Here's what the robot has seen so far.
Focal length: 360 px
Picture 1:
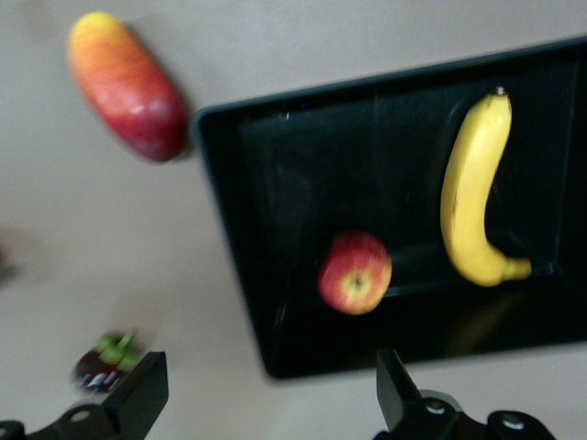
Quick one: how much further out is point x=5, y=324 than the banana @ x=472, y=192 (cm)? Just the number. 11.2
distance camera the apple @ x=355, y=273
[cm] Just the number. 31.7
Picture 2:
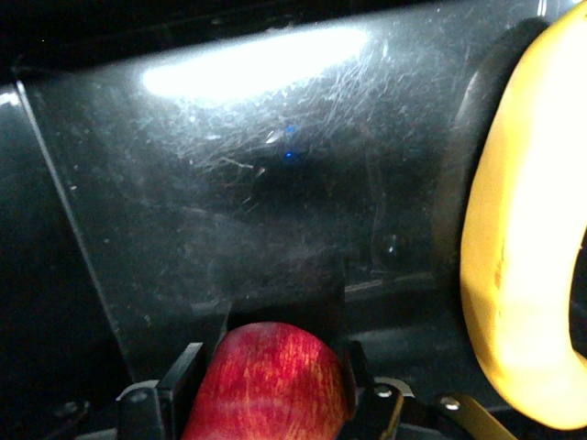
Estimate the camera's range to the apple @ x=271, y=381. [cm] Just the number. 12.4
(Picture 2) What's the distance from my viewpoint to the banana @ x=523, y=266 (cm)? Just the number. 13.2
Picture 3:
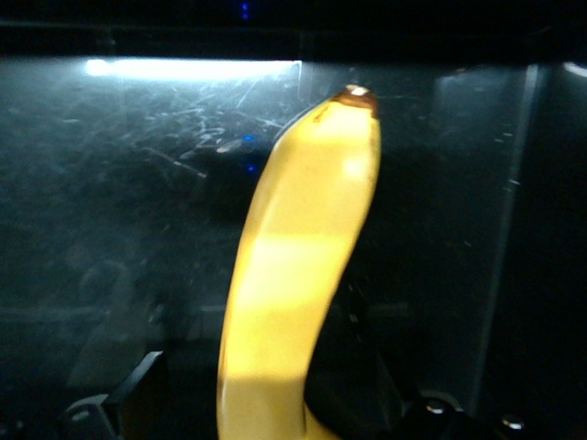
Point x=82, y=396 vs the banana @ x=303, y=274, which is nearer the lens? banana @ x=303, y=274
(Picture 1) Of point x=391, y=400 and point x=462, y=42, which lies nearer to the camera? point x=391, y=400
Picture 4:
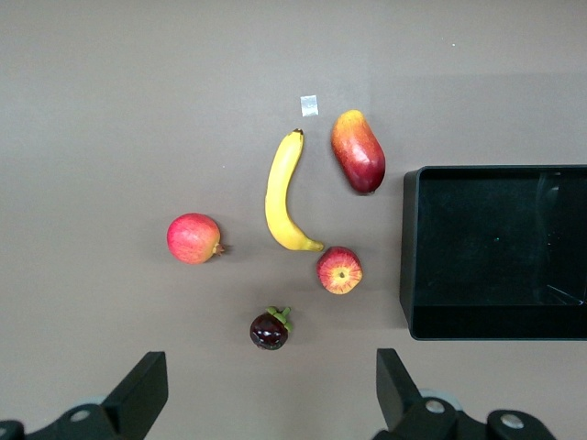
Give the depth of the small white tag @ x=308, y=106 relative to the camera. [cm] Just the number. 54.2
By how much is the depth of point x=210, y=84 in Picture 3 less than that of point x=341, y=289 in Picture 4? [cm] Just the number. 39.8
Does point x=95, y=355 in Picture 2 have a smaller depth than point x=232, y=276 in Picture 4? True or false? true
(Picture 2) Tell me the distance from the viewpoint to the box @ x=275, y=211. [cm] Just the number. 16.6
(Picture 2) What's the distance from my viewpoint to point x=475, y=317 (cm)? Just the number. 15.4
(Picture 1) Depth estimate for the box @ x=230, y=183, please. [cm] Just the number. 28.7
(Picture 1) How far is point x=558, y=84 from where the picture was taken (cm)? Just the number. 30.8
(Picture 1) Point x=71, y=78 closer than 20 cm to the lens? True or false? false
